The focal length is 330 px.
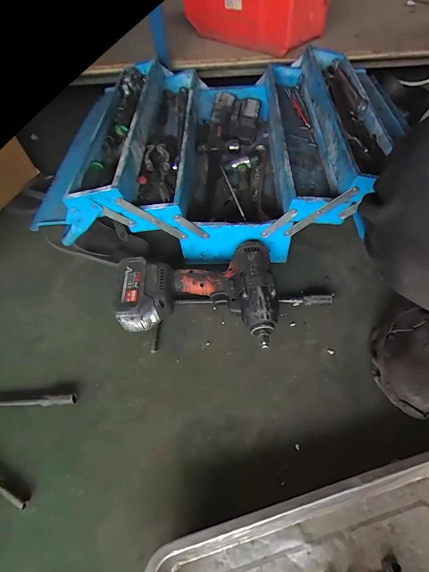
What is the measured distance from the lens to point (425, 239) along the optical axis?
0.595 ft

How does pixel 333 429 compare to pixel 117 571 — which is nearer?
pixel 117 571

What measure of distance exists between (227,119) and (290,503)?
807mm

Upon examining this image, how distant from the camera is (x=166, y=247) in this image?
0.669 meters

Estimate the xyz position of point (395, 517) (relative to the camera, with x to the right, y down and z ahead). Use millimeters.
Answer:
(217, 278, 392)

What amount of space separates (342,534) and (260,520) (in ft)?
0.354

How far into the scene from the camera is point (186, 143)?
0.624 m

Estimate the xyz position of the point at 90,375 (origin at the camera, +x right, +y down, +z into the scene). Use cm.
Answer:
(-19.9, 14.4, 52.3)

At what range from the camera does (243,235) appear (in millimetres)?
576

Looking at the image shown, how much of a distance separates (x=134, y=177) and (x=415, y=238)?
0.483 m

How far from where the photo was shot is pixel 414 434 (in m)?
0.448

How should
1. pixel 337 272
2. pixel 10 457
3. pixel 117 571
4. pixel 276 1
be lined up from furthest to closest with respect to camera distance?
pixel 276 1
pixel 337 272
pixel 10 457
pixel 117 571

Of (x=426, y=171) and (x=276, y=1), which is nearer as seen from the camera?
(x=426, y=171)

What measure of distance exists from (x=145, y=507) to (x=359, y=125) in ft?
2.480

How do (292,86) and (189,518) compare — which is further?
(292,86)

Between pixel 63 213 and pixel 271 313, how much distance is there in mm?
394

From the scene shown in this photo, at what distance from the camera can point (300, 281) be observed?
0.607 metres

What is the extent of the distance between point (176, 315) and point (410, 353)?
361 mm

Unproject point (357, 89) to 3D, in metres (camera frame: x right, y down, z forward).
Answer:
(0.304, -0.416, 0.692)

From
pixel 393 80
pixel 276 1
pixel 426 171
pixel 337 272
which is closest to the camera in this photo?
pixel 426 171

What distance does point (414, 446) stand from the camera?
17.31 inches

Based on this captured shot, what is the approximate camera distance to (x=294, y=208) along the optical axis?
0.527 m

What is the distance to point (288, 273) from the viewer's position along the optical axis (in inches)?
24.25
